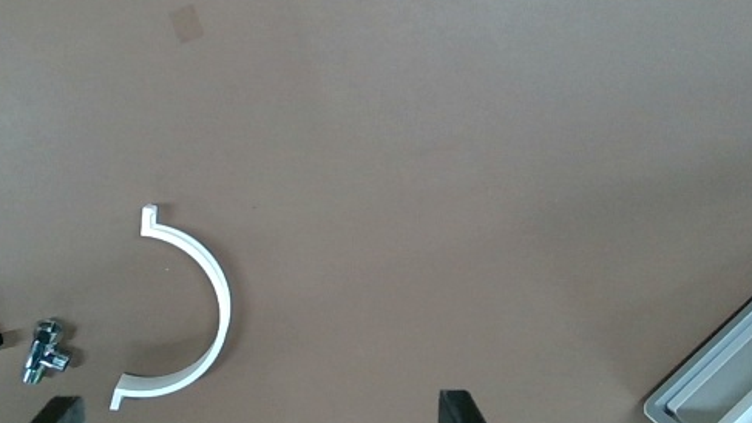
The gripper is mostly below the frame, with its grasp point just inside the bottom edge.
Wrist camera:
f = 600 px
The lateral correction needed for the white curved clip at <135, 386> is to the left.
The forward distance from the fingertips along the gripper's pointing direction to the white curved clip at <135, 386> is 37.6 cm.
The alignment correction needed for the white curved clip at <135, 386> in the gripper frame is 14.6 cm left and 16.2 cm down.
